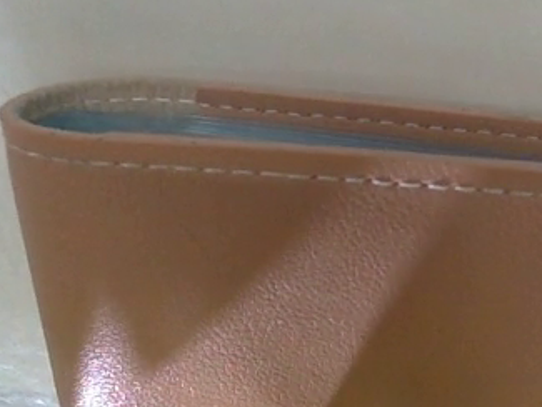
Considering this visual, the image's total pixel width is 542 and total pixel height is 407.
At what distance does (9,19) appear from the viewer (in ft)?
0.303

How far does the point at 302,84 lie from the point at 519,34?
1.08 inches

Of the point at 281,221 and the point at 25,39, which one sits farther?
the point at 25,39

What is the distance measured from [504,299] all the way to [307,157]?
0.028m

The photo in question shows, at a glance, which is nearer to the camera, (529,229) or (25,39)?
(529,229)

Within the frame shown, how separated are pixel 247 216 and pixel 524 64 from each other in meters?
0.038

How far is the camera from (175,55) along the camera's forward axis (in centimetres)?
8.9

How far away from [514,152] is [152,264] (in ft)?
0.152

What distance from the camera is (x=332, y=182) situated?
0.070 m

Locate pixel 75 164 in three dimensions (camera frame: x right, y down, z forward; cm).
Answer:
(-2.1, -0.4, 7.5)

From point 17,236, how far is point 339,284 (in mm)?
57

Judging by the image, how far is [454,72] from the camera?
0.080m

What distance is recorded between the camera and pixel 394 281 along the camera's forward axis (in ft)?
0.240

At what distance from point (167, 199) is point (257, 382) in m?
0.027

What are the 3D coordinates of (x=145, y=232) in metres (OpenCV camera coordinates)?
(-0.014, 0.003, 0.076)

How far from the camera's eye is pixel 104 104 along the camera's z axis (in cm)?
9.1

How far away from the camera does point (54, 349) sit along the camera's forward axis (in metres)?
0.090

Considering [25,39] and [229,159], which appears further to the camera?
[25,39]

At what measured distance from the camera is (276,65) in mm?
86

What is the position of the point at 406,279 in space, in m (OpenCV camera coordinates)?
(0.015, 0.009, 0.073)

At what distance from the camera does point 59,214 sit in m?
0.078
